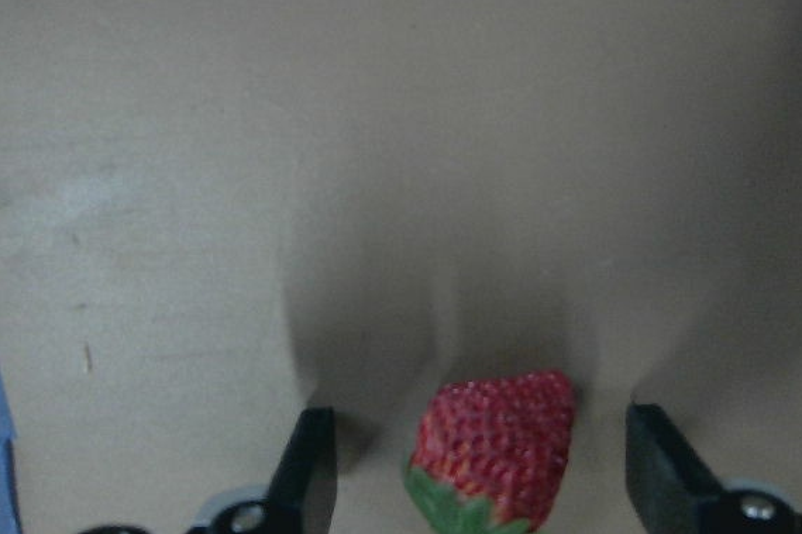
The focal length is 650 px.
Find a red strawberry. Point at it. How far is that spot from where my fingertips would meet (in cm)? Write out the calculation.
Where the fingertips would meet: pixel (478, 437), depth ≈ 16.0 cm
Red strawberry: pixel (488, 464), depth ≈ 12.1 cm
Forward = object depth - fingertip depth = 12.1 - 16.0 = -3.9 cm
Right of the fingertips ≈ -0.1 cm
Down from the fingertips ≈ -0.9 cm
Total distance = sqrt(forward^2 + right^2 + down^2) = sqrt((-3.9)^2 + (-0.1)^2 + (-0.9)^2) = 4.0 cm
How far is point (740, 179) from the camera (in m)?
0.14
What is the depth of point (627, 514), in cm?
15.6
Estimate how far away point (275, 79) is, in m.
0.13
